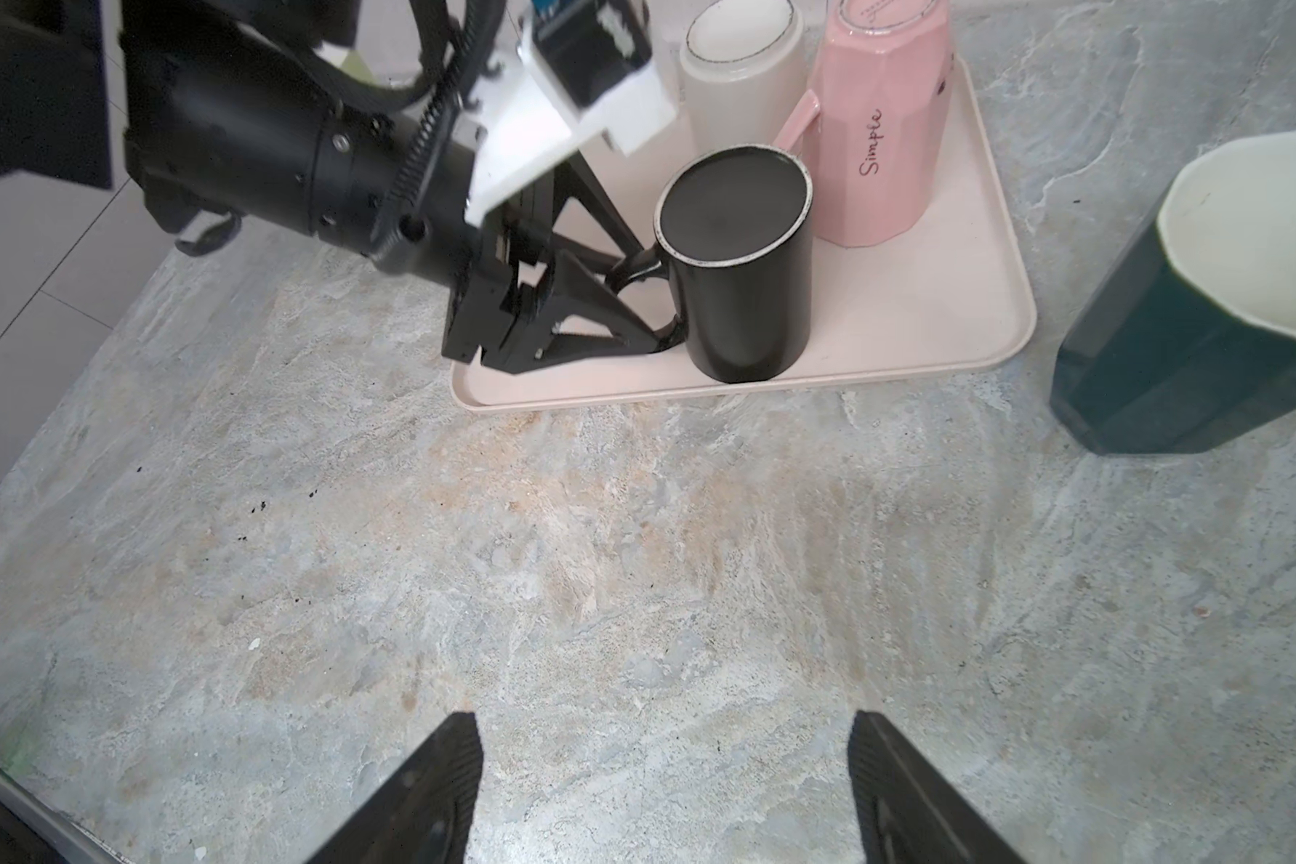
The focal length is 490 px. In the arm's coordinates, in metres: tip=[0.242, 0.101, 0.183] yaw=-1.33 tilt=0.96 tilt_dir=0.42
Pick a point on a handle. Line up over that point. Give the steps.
Handle: at (809, 108)
Spot straight below the gripper: (751, 727)
Gap right in the picture ≈ 0.065 m
Gap up in the picture ≈ 0.295 m
Picture right, in the arm's axes = (cos(yaw), sin(yaw)) = (cos(-1.33), sin(-1.33)) = (0.238, -0.971)
Picture up, in the arm's axes = (-sin(yaw), cos(yaw)) = (0.971, 0.238)
Move = gap right * picture right + gap up * picture up = 0.065 * (0.238, -0.971) + 0.295 * (0.971, 0.238) = (0.302, 0.007) m
New position = tip + move = (0.242, 0.101) + (0.302, 0.007) = (0.544, 0.108) m
Distance to move = sqrt(0.302^2 + 0.007^2) = 0.302 m
Lined up to begin with (within 0.02 m)? 0.302 >= 0.02, so no
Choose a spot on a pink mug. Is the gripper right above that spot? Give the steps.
Pink mug: at (867, 120)
Spot straight below the gripper: (751, 727)
Gap right in the picture ≈ 0.094 m
Gap up in the picture ≈ 0.279 m
Picture right, in the arm's axes = (cos(yaw), sin(yaw)) = (cos(-1.33), sin(-1.33)) = (0.238, -0.971)
Picture up, in the arm's axes = (-sin(yaw), cos(yaw)) = (0.971, 0.238)
Move = gap right * picture right + gap up * picture up = 0.094 * (0.238, -0.971) + 0.279 * (0.971, 0.238) = (0.293, -0.025) m
New position = tip + move = (0.242, 0.101) + (0.293, -0.025) = (0.535, 0.076) m
Distance to move = sqrt(0.293^2 + (-0.025)^2) = 0.294 m
Lined up (within 0.02 m)? 0.294 >= 0.02, so no
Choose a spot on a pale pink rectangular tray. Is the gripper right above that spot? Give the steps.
Pale pink rectangular tray: at (925, 302)
Spot straight below the gripper: (751, 727)
Gap right in the picture ≈ 0.129 m
Gap up in the picture ≈ 0.226 m
Picture right, in the arm's axes = (cos(yaw), sin(yaw)) = (cos(-1.33), sin(-1.33)) = (0.238, -0.971)
Picture up, in the arm's axes = (-sin(yaw), cos(yaw)) = (0.971, 0.238)
Move = gap right * picture right + gap up * picture up = 0.129 * (0.238, -0.971) + 0.226 * (0.971, 0.238) = (0.250, -0.071) m
New position = tip + move = (0.242, 0.101) + (0.250, -0.071) = (0.492, 0.030) m
Distance to move = sqrt(0.250^2 + (-0.071)^2) = 0.260 m
Lined up (within 0.02 m)? 0.260 >= 0.02, so no
